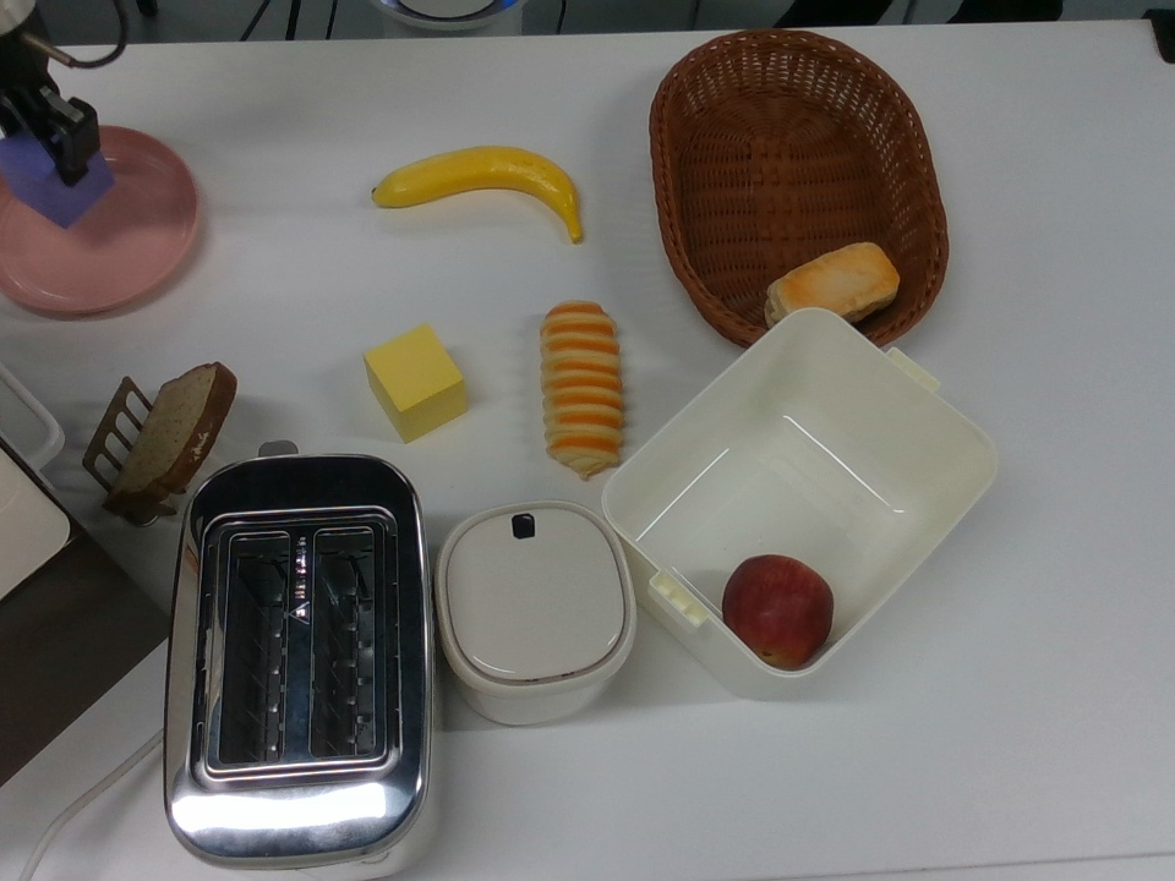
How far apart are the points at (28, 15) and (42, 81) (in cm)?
5.0
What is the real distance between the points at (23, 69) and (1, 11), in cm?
5.8
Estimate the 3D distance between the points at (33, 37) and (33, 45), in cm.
0.7
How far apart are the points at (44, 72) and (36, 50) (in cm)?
2.1
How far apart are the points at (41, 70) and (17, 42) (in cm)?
3.1
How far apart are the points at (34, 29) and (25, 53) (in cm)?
1.7
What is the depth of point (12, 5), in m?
0.707
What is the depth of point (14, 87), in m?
0.763
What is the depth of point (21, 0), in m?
0.713
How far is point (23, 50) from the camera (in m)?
0.746
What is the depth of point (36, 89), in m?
0.777
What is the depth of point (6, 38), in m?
0.730
